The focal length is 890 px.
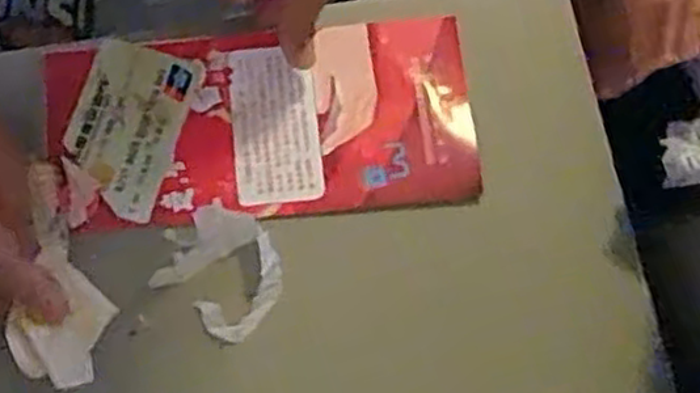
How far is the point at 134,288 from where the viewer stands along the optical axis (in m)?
0.415

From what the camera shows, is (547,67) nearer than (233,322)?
No

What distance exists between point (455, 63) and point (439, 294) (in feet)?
0.378

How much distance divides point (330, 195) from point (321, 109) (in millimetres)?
44

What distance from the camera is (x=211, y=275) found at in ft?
1.382

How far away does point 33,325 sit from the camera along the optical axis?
15.85 inches

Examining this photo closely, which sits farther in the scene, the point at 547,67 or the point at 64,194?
the point at 547,67

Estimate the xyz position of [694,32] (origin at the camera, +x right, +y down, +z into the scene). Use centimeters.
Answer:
(15.2, -7.4, 40.9)

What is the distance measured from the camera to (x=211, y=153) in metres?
0.432

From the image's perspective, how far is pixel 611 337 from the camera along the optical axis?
0.438 metres

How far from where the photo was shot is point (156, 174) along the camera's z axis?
0.427 metres

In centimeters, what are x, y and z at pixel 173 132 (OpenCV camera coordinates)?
(-8.7, -3.1, 43.3)

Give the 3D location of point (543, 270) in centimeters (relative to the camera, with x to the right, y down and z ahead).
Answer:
(9.3, 3.5, 44.9)

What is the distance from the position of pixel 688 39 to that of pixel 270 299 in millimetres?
222

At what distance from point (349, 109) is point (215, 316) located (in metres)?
0.119

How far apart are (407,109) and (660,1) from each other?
128 millimetres

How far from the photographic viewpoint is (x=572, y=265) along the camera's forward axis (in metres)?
0.448

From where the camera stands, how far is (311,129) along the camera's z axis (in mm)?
439

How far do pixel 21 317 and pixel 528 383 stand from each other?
9.36 inches

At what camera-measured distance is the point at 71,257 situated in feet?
1.357
